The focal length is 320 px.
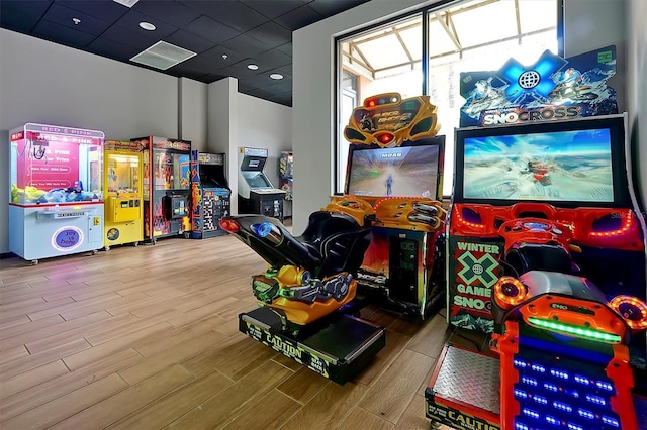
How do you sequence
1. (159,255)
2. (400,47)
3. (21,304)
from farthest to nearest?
1. (159,255)
2. (400,47)
3. (21,304)

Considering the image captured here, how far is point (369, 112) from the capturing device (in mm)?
3045

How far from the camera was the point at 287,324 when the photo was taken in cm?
201

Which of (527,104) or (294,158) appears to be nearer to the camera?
(527,104)

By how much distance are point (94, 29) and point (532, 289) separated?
5719 mm

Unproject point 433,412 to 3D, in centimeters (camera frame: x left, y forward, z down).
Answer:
(-46, 134, 83)

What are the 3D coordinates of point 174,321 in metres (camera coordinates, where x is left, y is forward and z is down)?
(1.16, 2.47, 0.83)

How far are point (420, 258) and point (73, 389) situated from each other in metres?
2.29

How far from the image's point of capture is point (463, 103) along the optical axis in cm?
248

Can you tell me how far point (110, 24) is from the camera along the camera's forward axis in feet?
13.7

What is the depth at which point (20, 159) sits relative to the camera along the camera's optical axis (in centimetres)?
421

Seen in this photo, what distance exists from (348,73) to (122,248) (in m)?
4.39

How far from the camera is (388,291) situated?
2703 millimetres

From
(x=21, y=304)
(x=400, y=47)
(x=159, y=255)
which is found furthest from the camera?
(x=159, y=255)

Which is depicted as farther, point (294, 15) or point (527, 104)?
point (294, 15)

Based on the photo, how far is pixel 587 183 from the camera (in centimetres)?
192

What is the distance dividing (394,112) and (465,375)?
2.20m

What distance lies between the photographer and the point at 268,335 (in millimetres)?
2045

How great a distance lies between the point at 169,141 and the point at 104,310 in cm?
369

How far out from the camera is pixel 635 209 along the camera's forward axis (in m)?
1.71

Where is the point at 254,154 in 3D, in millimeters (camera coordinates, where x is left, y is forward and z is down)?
(1583, 7281, -1375)

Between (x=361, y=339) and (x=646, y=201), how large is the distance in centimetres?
169
